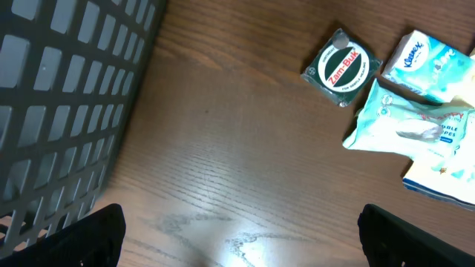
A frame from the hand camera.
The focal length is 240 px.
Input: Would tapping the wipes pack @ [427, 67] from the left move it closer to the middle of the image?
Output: No
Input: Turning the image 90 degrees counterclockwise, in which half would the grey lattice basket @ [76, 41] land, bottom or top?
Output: Bottom
